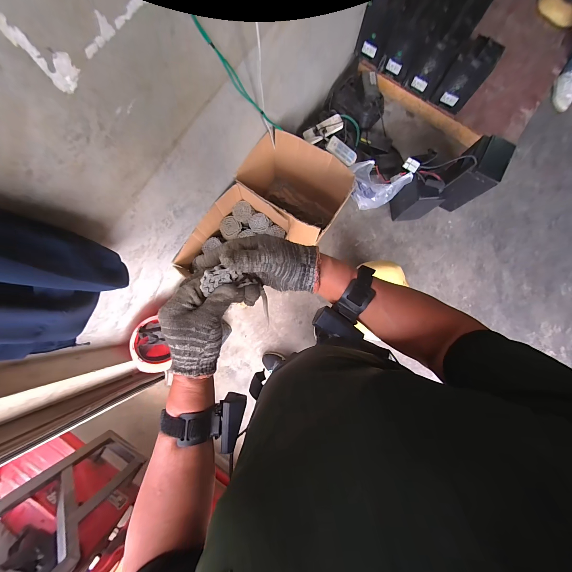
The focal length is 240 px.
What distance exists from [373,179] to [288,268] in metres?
1.372

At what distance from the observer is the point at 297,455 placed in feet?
0.672

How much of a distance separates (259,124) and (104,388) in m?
1.141

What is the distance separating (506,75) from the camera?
131.8 centimetres

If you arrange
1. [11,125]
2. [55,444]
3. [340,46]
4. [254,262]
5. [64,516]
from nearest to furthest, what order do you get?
[254,262]
[11,125]
[64,516]
[55,444]
[340,46]

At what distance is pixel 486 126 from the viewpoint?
136.4 centimetres

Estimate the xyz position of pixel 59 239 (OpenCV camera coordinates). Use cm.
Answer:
(-43.1, -8.9, 46.1)

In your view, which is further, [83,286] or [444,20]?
[444,20]

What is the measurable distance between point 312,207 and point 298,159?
28.6 centimetres

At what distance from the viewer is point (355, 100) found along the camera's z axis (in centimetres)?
135.6

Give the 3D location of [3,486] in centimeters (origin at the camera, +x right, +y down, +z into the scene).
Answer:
(-129.6, 92.2, 111.7)

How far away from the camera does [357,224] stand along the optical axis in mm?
1404

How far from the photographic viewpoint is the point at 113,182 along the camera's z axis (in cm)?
57.9

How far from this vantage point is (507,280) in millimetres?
1347

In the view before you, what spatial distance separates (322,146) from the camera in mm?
1322

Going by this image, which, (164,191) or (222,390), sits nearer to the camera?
(164,191)

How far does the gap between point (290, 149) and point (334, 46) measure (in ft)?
2.159

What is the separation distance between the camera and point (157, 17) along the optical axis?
468mm

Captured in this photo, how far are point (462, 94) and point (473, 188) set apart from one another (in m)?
0.505

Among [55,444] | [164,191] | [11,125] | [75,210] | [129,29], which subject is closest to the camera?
[11,125]

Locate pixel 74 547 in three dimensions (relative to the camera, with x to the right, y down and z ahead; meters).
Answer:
(-0.695, 0.858, 0.799)

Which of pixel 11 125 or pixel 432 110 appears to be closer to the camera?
pixel 11 125

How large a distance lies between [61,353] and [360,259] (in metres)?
1.350
